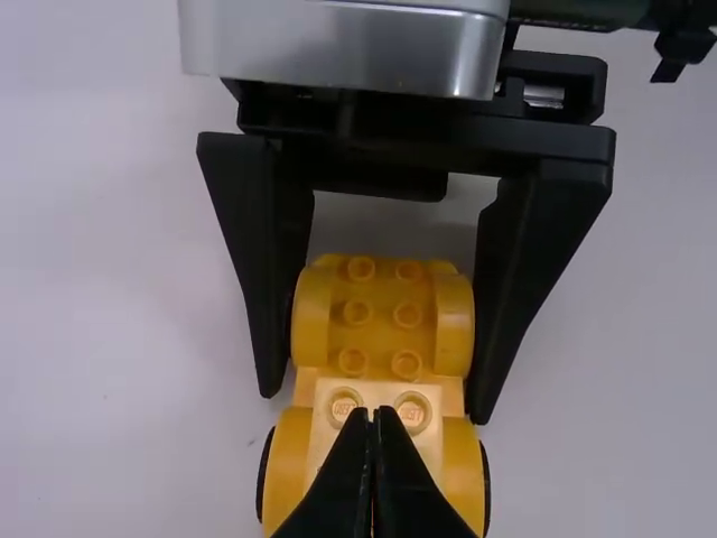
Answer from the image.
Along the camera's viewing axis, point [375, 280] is 13.5cm out.
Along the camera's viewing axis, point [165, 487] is 13.5cm out.
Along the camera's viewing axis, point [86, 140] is 20.6cm out.
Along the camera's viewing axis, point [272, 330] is 12.7cm out.
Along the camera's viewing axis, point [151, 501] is 13.3cm out.
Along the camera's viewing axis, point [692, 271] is 17.4cm out.
